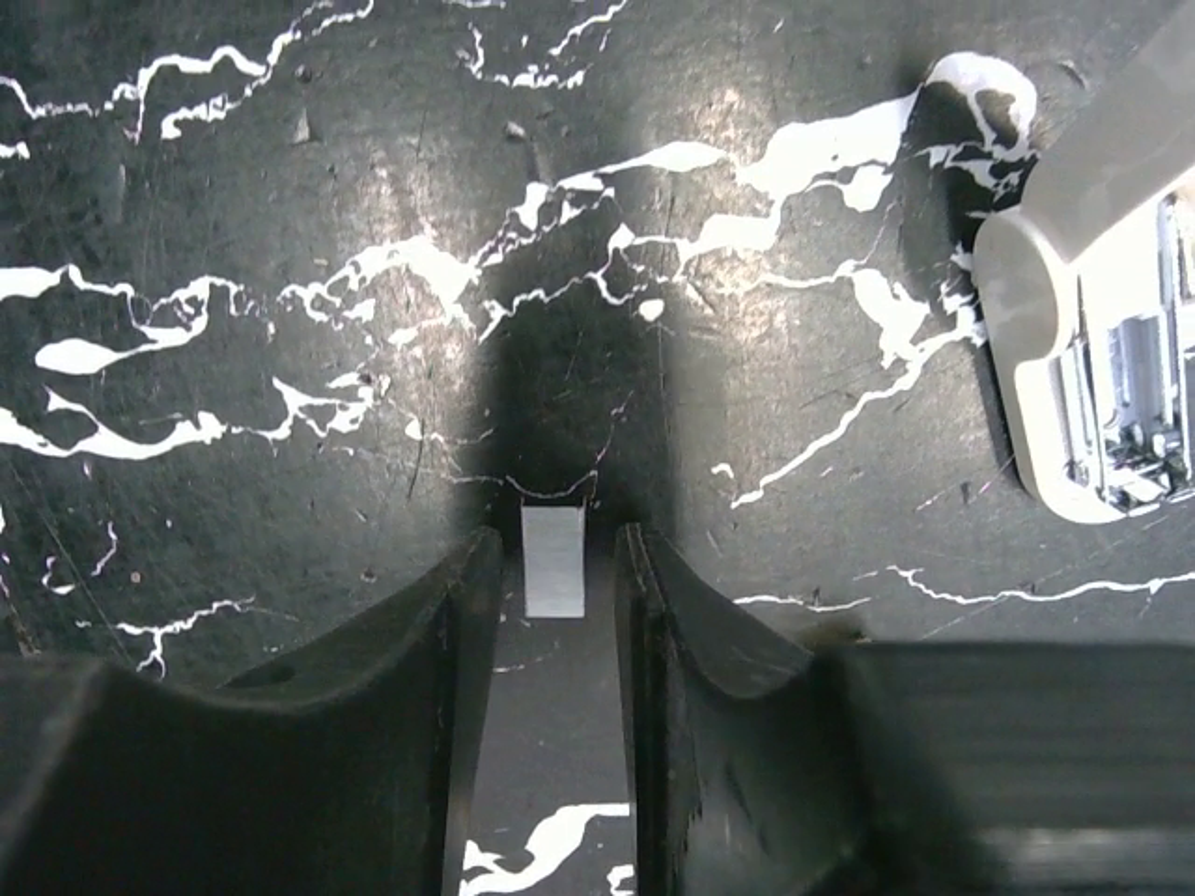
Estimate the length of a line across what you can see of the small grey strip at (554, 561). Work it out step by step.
Real size ≈ 1.2 cm
Endpoints: (523, 561), (581, 561)
Apparent size = 581 − 523 = 58 px
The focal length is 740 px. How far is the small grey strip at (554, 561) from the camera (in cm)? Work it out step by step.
Depth = focal length × real size / apparent size = 740 × 1.2 / 58 = 15.3 cm
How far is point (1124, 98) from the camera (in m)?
0.086
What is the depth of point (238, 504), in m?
0.150
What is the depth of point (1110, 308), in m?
0.117
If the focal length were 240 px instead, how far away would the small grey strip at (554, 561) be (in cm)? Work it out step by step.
Depth = focal length × real size / apparent size = 240 × 1.2 / 58 = 5.0 cm
